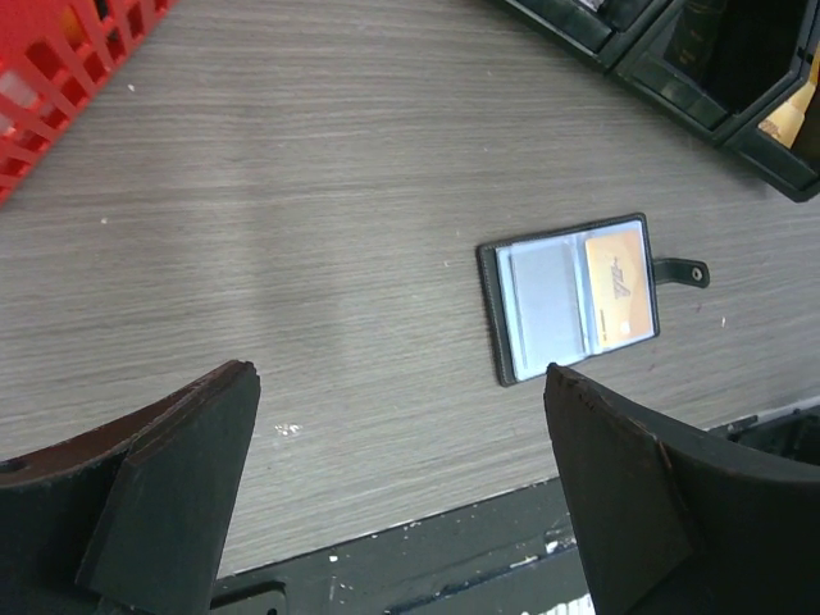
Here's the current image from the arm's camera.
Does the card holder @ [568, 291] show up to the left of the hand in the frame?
Nope.

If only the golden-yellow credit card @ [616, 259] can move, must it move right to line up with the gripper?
Nope.

